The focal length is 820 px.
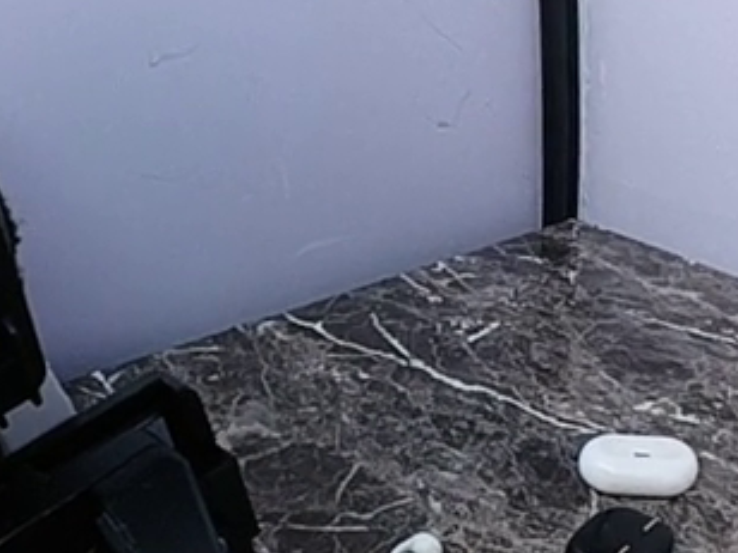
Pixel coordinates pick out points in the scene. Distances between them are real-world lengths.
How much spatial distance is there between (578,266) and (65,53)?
18.49 inches

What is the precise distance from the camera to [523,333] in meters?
0.61

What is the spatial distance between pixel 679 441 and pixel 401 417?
6.87 inches

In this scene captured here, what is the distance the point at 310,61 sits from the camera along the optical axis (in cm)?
68.1

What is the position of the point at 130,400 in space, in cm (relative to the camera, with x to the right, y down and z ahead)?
(-5.3, 2.8, 17.8)

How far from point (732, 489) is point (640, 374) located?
0.13m

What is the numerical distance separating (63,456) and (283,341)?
17.88 inches

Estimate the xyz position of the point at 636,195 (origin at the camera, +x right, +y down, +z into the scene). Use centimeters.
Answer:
(27.3, -8.4, 80.7)

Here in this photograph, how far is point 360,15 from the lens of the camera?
27.43 inches

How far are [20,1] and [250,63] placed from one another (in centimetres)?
19.4

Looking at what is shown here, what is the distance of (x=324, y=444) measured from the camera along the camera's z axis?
48.8 cm

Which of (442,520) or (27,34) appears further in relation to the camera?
(27,34)

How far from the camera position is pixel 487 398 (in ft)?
1.74

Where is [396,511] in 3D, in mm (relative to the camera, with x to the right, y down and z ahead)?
(16, 125, 427)

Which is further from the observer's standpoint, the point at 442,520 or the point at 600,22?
the point at 600,22

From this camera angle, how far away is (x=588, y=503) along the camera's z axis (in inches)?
16.59

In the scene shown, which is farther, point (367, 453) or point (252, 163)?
point (252, 163)

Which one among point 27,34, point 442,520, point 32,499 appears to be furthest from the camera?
point 27,34

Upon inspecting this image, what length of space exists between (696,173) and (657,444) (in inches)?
15.41

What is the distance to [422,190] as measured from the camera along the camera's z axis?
791 mm

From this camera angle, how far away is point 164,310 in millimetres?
662

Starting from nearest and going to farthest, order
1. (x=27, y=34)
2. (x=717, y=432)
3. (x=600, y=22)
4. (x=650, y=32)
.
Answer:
(x=717, y=432), (x=27, y=34), (x=650, y=32), (x=600, y=22)

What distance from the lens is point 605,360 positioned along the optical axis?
1.868ft
